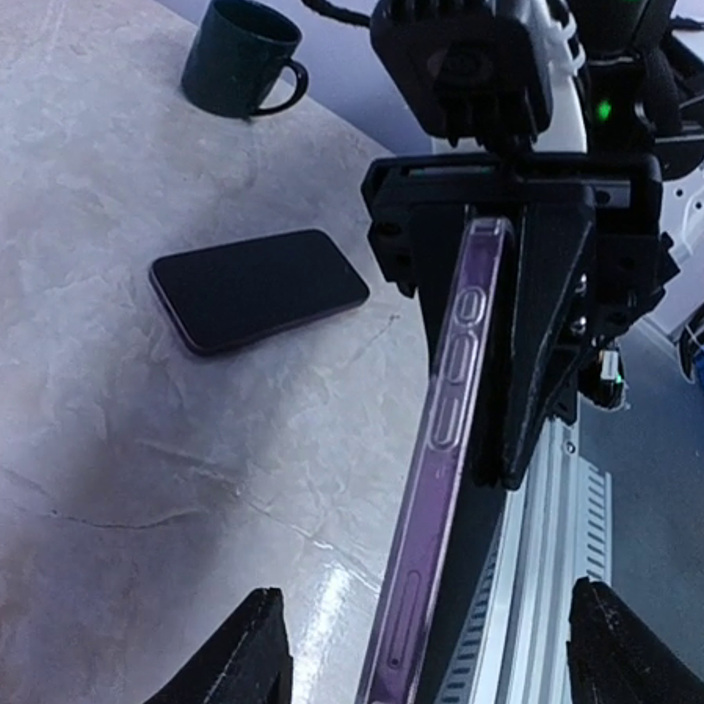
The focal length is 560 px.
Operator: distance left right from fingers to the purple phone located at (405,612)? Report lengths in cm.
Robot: Left: 0.4 cm
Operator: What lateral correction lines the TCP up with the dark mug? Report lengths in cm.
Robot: Left: 14.5 cm
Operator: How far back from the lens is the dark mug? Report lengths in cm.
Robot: 39.3 cm
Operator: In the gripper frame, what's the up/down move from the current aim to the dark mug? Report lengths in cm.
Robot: Up: 12.8 cm
